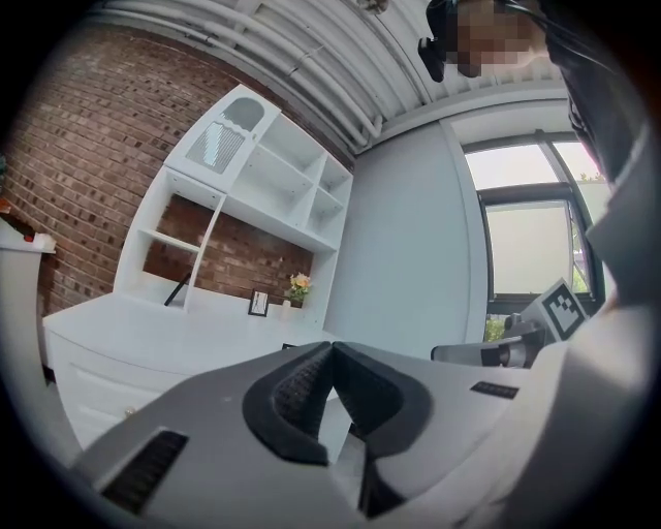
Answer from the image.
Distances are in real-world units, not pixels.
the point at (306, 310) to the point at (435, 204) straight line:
45 inches
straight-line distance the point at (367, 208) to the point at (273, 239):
34 inches
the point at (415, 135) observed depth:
46 inches
